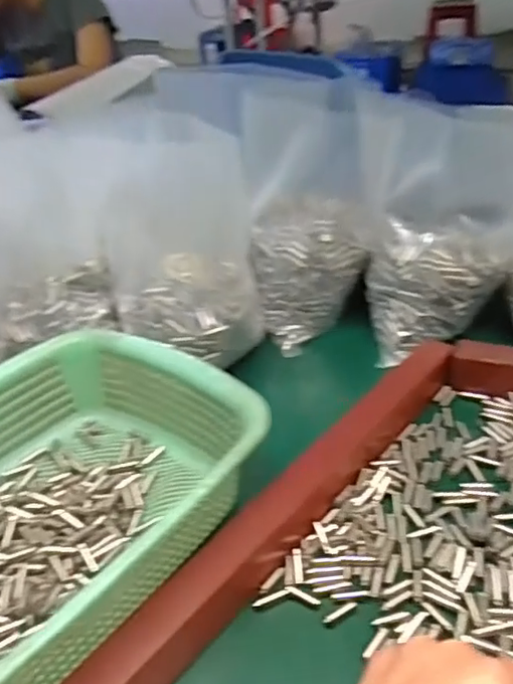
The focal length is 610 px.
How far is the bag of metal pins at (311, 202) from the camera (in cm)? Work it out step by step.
Endpoints: (271, 90), (296, 355)
Physical size: about 25.4 cm
Size in the image = sqrt((296 - 271)^2 + (355 - 90)^2) = 266 px
Depth = focal length * physical size / size in the image = 610 * 25.4 / 266 = 58.2 cm
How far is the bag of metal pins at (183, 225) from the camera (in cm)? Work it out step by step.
Endpoints: (166, 112), (197, 356)
Physical size: about 21.4 cm
Size in the image = sqrt((197 - 166)^2 + (356 - 112)^2) = 246 px
Depth = focal length * physical size / size in the image = 610 * 21.4 / 246 = 53.1 cm
